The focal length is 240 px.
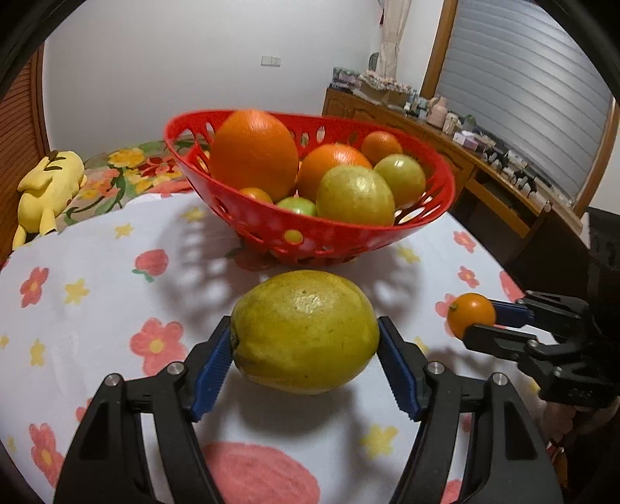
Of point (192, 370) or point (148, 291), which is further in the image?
point (148, 291)

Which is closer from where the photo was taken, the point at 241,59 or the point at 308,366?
the point at 308,366

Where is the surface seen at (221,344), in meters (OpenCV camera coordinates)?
(-0.036, 0.036, 0.090)

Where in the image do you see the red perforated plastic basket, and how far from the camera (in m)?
(333, 236), 0.118 m

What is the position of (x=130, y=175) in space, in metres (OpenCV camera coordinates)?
(-0.730, -0.338, 0.736)

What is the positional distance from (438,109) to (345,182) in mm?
1698

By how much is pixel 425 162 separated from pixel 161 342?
28.2 cm

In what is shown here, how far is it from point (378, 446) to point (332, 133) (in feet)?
1.049

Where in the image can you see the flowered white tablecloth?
(100, 294)

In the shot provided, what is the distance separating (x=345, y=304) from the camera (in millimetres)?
94

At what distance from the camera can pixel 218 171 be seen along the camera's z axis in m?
0.168

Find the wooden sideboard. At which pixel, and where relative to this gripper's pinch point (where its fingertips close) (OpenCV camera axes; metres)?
[457,155], offset (0.834, -0.605, 0.916)

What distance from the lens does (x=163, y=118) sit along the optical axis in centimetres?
136.5

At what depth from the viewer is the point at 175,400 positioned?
0.055 metres

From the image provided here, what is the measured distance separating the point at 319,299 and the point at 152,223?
0.206 m

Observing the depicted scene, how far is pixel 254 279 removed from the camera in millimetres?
187

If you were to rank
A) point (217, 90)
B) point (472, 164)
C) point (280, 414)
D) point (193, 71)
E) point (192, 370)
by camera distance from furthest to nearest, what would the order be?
point (217, 90) → point (193, 71) → point (472, 164) → point (280, 414) → point (192, 370)

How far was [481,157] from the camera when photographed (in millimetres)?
1033

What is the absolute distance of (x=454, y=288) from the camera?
22.2cm

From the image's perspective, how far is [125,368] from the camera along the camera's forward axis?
0.111 meters
